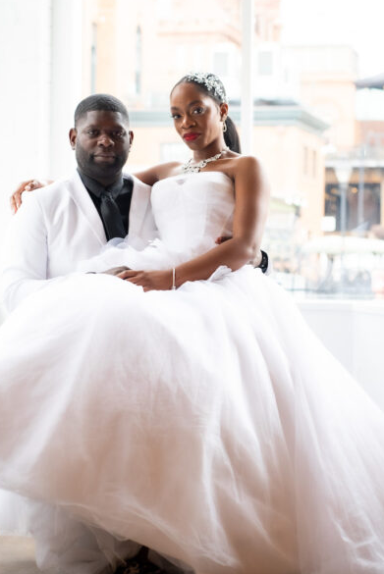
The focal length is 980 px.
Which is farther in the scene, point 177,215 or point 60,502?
point 177,215

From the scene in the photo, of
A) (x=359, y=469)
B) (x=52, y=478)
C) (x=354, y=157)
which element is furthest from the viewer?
(x=354, y=157)

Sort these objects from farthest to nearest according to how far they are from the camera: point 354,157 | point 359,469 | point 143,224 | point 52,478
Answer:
point 354,157
point 143,224
point 359,469
point 52,478

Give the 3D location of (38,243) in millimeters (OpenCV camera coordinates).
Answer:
(-501, -142, 3209)

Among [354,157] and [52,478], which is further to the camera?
[354,157]

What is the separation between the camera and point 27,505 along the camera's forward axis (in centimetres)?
274

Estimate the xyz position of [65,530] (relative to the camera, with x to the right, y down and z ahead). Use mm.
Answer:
(-348, 667, 2748)

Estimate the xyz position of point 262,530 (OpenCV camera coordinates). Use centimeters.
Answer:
(18, 63, 259)

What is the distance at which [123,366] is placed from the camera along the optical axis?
2.47 m

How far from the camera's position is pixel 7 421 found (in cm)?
241

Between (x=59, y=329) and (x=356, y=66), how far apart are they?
2.28 meters

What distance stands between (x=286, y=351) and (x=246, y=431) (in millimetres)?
390

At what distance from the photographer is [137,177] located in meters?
3.53

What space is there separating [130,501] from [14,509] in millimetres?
507

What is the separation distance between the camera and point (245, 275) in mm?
3101

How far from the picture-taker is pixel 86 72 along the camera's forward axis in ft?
14.6

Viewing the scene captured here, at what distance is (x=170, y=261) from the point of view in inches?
122

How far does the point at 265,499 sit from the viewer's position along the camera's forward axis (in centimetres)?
262

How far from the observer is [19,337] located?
257 centimetres

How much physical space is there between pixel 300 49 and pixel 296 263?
952 millimetres

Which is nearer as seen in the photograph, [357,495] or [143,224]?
[357,495]

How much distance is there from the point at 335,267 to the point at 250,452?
1.84 meters

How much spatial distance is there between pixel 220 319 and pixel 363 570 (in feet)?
2.50
